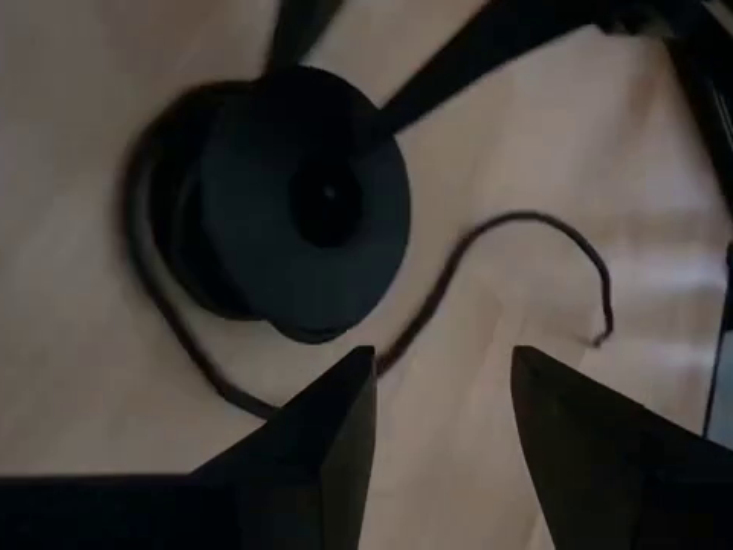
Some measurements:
In the real scene, the surface at (578,416) and the surface at (584,129) are separated by 262mm, point to point.
Between the surface at (584,129) and the surface at (280,378), the one lying at greater depth is the surface at (584,129).
The segment joining the surface at (280,378) and the surface at (234,414) has a length of 18mm.
As the crow flies, the surface at (405,64) to the surface at (703,159) is 382mm.
